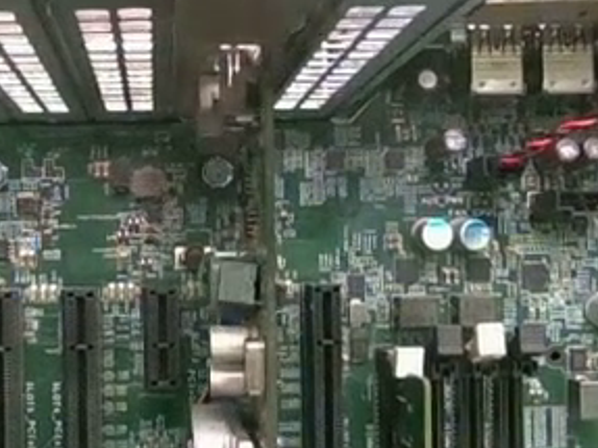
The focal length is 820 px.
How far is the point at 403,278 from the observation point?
0.722ft

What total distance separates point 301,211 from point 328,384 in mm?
45

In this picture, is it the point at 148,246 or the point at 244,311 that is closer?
the point at 244,311

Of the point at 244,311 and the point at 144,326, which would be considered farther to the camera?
the point at 144,326

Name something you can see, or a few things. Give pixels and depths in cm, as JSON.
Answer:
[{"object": "motherboard", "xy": [53, 253], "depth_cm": 20.5}]

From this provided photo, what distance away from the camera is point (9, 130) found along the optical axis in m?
0.205

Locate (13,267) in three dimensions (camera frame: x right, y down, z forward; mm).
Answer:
(-73, 11, 203)

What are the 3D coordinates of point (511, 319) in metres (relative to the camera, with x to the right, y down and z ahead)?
(0.055, 0.025, 0.225)

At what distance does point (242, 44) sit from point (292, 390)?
0.103m

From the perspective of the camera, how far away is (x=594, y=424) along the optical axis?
226 mm

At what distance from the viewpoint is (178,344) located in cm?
20.3

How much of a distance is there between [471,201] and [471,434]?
0.198 ft

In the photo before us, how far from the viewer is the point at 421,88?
222mm

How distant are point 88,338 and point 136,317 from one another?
0.014 metres

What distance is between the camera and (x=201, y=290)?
210 millimetres

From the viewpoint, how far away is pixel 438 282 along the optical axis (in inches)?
8.72

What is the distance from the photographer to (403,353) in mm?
199

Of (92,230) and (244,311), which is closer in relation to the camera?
(244,311)
